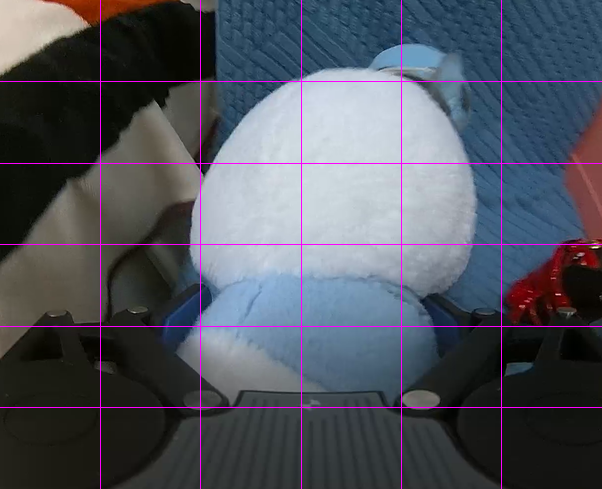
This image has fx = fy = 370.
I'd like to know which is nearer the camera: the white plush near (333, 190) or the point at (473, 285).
the white plush near (333, 190)

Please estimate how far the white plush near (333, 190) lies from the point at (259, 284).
approximately 3.9cm

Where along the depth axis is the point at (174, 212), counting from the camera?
approximately 24.8cm

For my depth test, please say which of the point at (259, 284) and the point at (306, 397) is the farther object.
the point at (259, 284)

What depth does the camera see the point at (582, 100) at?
approximately 25.1cm

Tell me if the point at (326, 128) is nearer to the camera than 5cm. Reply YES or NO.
NO

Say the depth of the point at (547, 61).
approximately 23.3cm

